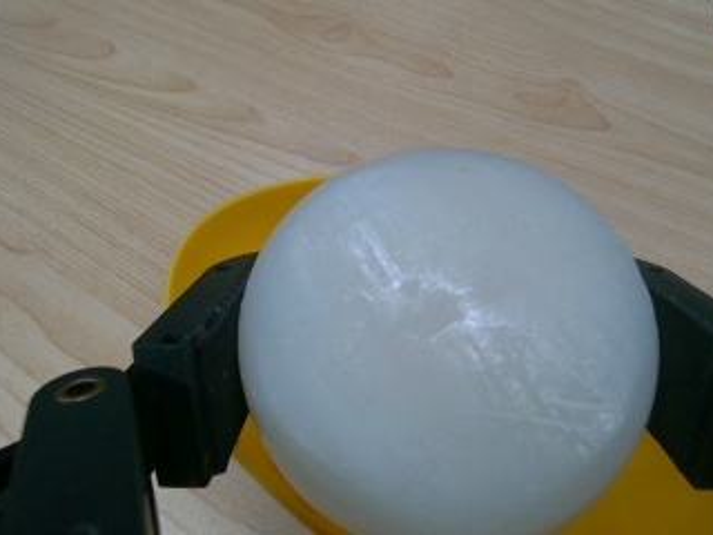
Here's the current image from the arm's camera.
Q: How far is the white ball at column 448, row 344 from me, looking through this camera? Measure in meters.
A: 0.066 m.
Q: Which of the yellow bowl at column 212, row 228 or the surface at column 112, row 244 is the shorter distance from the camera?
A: The yellow bowl at column 212, row 228.
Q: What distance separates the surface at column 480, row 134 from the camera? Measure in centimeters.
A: 18.9 cm.
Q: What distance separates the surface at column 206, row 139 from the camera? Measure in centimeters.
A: 20.4 cm.
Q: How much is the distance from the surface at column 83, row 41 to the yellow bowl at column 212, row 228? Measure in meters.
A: 0.190 m.
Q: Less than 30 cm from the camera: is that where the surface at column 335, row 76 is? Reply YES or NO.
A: YES.
